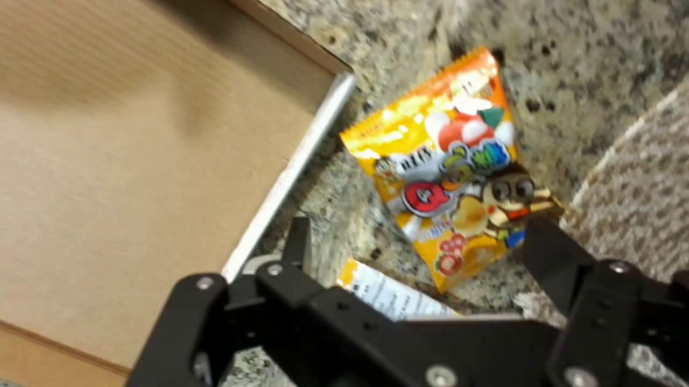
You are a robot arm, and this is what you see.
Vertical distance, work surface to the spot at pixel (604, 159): 0.0 cm
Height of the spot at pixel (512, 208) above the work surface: 1.7 cm
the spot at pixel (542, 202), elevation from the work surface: 2.1 cm
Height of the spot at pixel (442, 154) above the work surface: 1.9 cm
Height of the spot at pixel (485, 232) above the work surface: 1.6 cm
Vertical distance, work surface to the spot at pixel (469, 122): 1.9 cm
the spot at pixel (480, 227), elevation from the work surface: 1.6 cm
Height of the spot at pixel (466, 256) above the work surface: 1.6 cm
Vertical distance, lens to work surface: 21.5 cm
